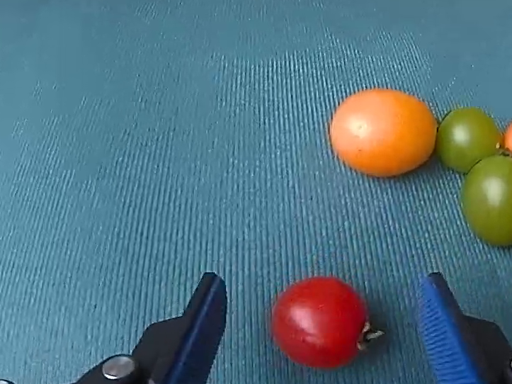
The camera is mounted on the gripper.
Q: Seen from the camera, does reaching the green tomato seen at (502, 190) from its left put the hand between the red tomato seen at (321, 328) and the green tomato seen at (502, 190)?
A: yes
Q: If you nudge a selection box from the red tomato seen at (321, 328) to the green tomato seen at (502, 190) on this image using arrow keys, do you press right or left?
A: right
